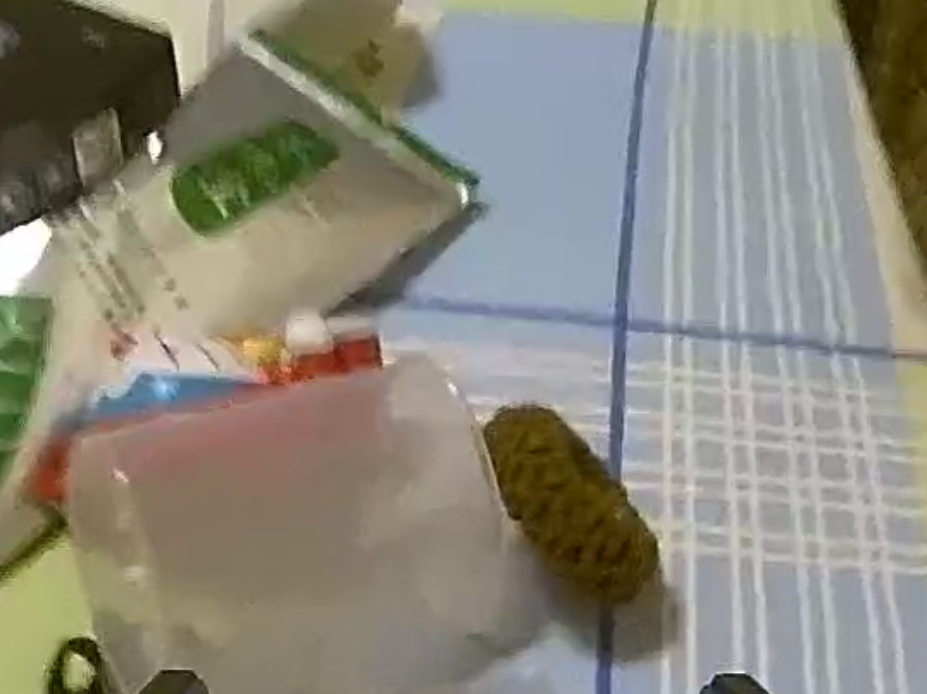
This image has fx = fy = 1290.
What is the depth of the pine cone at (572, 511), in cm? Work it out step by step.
True span ≈ 4.5 cm
Opposite edges: (504, 407), (632, 603)
Span in the image = √((632 - 504)² + (603 - 407)²) = 234 px
Distance = focal length · true span / span in the image = 1290 · 4.5 / 234 = 24.8 cm
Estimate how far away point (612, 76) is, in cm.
42.9
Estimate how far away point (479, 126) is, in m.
0.40
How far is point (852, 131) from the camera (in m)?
0.41
